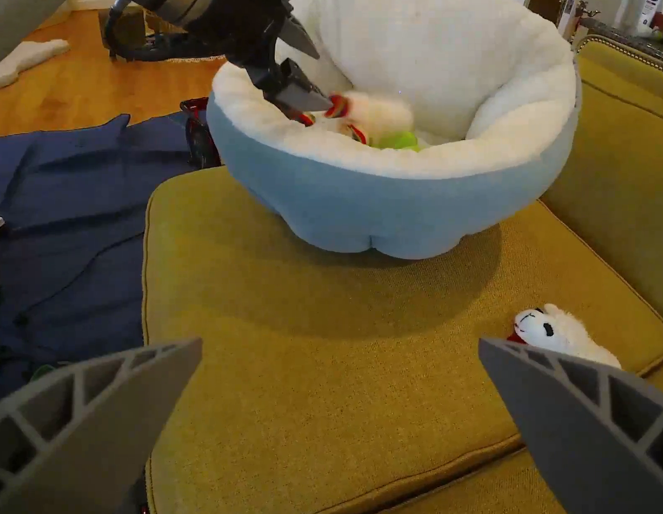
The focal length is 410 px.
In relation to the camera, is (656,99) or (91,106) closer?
(656,99)

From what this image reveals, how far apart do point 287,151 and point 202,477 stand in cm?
32.1

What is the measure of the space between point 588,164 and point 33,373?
1.422m

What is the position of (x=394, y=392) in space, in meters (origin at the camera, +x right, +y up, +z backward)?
(0.064, -0.142, -0.422)

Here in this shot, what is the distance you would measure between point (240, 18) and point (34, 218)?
158.4 cm

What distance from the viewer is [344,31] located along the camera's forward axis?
1.874ft

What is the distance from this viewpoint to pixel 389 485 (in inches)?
15.03

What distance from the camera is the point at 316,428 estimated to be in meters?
0.393

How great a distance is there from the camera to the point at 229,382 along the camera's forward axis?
0.415 metres

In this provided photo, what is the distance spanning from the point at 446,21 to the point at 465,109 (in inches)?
5.06

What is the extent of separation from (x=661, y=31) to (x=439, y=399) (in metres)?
1.939

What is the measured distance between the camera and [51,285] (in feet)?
4.184

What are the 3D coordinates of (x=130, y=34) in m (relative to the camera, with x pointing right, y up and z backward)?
(-1.506, 1.642, -2.768)

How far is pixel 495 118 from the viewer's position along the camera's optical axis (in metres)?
0.522

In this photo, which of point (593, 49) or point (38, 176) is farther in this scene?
point (38, 176)

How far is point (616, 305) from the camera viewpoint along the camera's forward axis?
533 mm

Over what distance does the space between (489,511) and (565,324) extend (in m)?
0.203

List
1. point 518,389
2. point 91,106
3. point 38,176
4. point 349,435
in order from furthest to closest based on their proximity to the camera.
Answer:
1. point 91,106
2. point 38,176
3. point 349,435
4. point 518,389

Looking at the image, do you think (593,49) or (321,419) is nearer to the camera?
(321,419)

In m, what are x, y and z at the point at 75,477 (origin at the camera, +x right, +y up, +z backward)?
(-0.044, -0.038, -0.065)

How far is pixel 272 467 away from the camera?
37.2 centimetres

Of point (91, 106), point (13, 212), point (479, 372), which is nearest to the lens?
point (479, 372)

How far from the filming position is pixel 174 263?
54.0cm
